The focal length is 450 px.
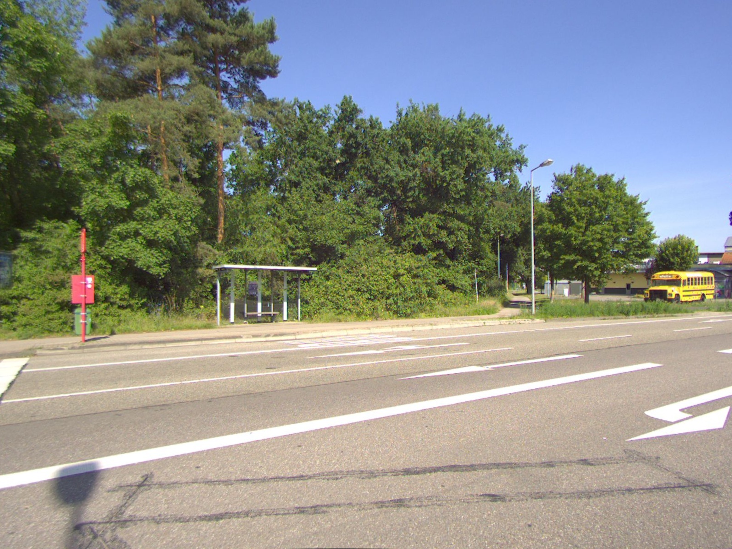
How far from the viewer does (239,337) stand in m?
13.5

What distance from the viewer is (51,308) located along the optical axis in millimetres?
14716

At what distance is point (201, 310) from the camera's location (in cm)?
1987

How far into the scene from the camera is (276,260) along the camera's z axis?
23.4m

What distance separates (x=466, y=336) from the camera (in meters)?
12.8

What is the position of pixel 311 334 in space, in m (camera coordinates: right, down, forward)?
(-1.72, 1.82, 14.07)

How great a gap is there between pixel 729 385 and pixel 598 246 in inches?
1001

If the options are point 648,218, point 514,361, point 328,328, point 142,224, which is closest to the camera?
point 514,361

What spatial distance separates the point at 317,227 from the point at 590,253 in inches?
766

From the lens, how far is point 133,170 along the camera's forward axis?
16.3 meters

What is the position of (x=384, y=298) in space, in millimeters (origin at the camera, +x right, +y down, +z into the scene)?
(940, 1157, 22799)

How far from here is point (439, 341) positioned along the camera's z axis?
11.8 metres

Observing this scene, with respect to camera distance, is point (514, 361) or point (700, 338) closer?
point (514, 361)

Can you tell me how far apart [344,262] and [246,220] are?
20.6 feet

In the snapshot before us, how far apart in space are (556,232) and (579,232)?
3105 millimetres

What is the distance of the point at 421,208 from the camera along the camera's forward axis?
32.3 meters

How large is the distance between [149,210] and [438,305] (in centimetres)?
1519

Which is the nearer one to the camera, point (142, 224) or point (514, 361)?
point (514, 361)

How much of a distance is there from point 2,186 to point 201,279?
10.7 meters

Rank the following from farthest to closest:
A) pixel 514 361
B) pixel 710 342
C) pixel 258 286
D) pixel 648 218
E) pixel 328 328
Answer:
pixel 648 218 → pixel 258 286 → pixel 328 328 → pixel 710 342 → pixel 514 361

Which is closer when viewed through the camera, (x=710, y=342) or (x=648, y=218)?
(x=710, y=342)

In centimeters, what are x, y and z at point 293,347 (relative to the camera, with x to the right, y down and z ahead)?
(-173, 168, 1068)

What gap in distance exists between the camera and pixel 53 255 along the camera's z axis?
1573cm
